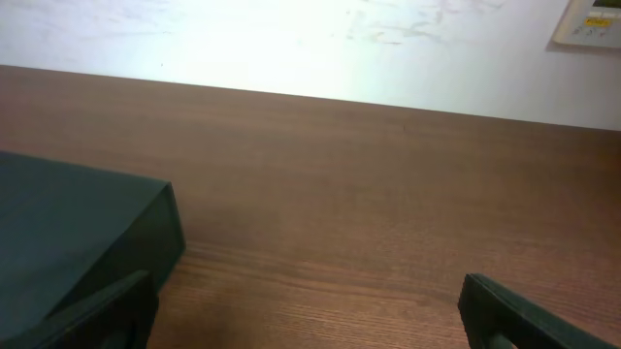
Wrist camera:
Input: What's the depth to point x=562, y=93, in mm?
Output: 555 mm or so.
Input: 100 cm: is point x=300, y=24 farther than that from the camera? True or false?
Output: false
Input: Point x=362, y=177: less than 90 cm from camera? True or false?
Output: true
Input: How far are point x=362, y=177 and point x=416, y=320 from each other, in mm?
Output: Estimated: 194 mm.
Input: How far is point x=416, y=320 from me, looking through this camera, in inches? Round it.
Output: Estimated at 10 in.
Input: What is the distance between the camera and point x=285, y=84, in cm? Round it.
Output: Close to 60 cm.
